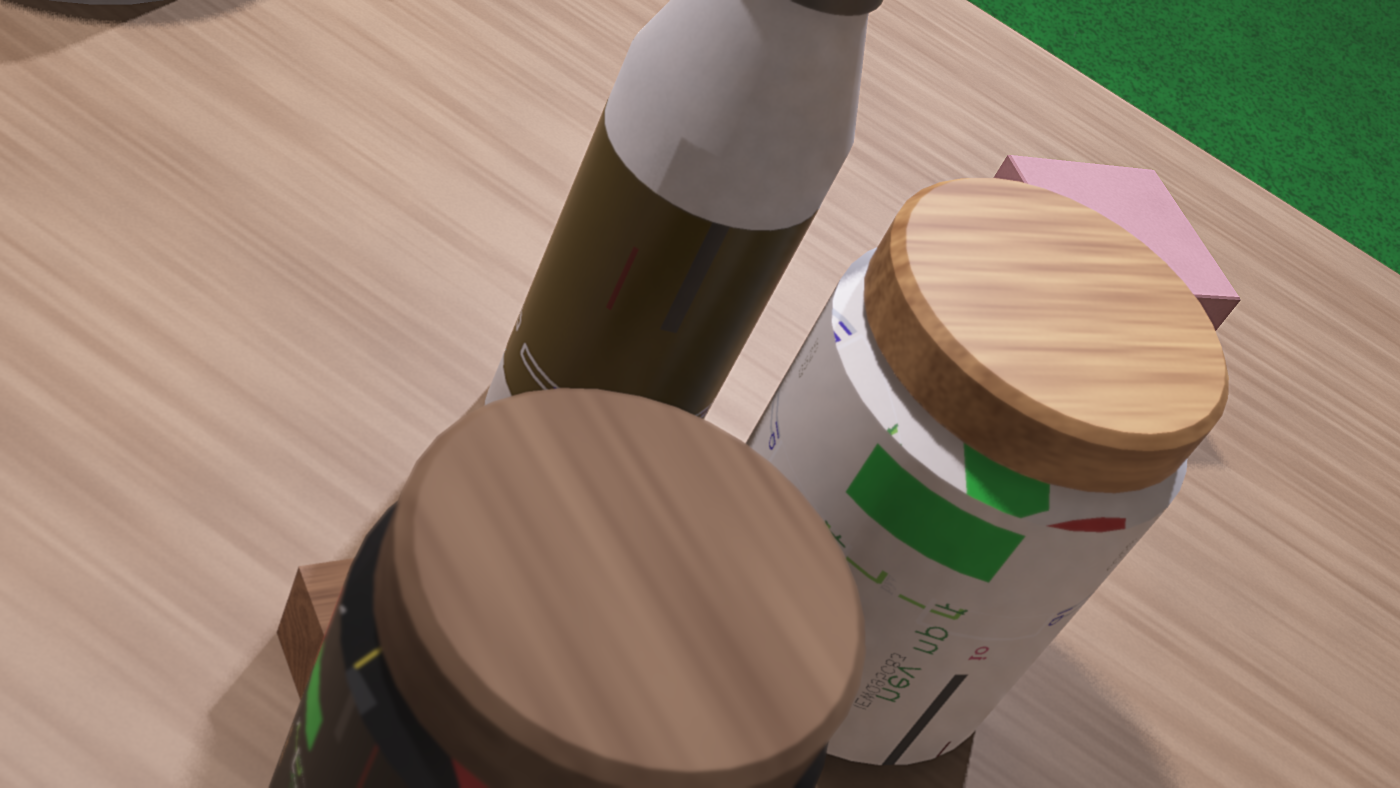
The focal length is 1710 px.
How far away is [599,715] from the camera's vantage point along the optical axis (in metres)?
0.204

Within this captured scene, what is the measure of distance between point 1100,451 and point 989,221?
0.166 ft

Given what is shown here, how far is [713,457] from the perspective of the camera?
24.1 cm

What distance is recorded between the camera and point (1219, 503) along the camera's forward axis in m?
0.444

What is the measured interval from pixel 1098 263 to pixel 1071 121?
0.258m

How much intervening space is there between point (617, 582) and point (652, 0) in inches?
12.77

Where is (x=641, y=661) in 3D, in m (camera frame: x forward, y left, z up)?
(0.212, 0.007, -0.033)

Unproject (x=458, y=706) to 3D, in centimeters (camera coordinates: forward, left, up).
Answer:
(20.3, 2.9, -3.7)

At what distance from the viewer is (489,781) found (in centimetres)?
20.6

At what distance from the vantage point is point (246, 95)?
0.414 m

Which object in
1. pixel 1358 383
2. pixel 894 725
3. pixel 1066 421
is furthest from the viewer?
pixel 1358 383

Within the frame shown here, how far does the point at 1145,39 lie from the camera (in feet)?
7.332

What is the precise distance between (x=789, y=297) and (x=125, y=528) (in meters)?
0.183

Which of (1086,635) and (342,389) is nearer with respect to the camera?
(342,389)

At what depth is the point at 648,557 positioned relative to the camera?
22.4cm

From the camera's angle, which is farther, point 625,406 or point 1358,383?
point 1358,383

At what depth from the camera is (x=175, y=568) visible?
31.6cm
